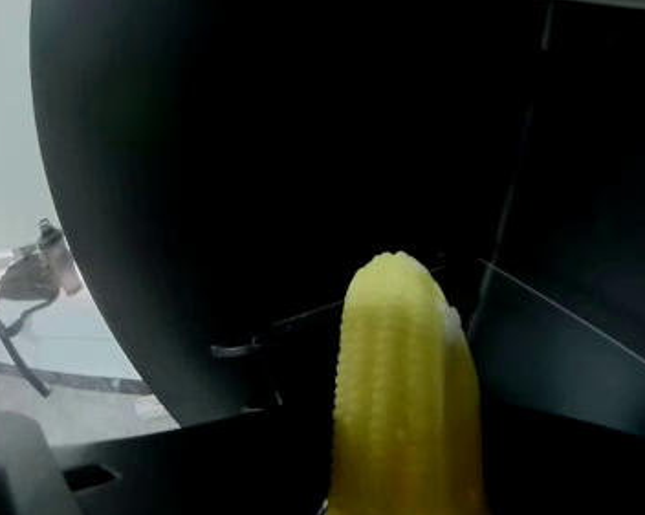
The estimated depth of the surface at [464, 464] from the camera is 0.068 meters.
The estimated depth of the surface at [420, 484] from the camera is 0.067 meters.
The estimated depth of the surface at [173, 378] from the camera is 0.166 meters.
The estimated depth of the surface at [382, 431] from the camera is 0.079 meters.
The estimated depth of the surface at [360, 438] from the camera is 0.082 meters.
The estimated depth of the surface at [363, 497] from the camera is 0.072 meters.
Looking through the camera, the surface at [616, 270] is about 0.139 meters away.
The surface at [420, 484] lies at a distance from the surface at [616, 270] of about 0.226 meters.
